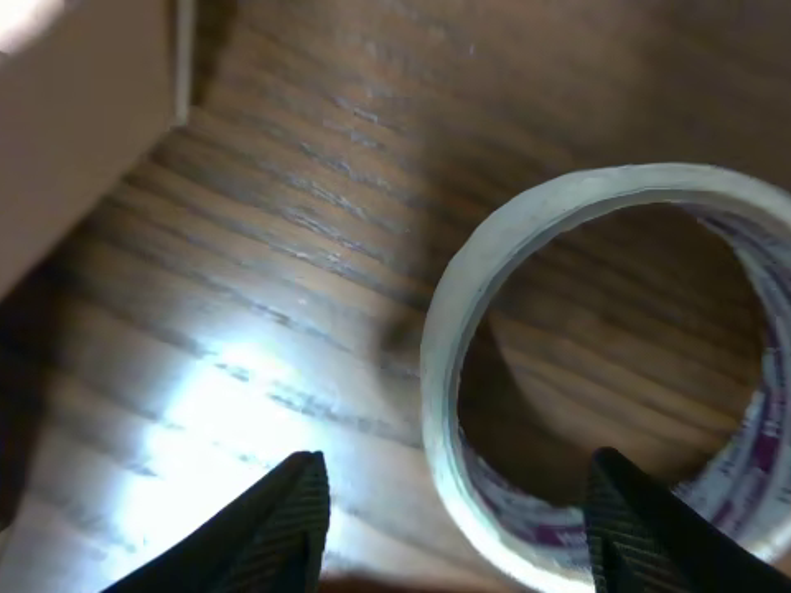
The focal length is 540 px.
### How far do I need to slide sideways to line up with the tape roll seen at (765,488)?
Right 68 mm

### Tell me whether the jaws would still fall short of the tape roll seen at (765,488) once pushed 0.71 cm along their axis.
Yes

